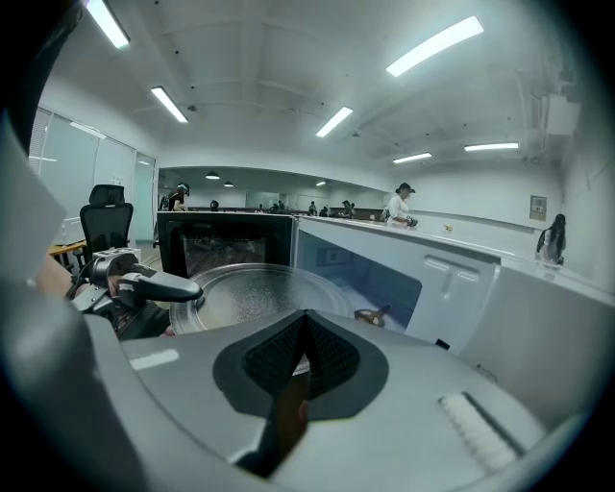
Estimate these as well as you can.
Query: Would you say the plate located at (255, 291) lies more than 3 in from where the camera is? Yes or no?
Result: Yes
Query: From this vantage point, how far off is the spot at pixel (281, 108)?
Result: 284.6 cm
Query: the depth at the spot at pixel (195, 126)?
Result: 279.6 cm
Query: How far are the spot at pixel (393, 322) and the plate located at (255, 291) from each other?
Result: 30.6 cm
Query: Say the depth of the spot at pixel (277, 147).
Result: 370.8 cm
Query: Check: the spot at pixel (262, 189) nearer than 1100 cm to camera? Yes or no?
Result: Yes
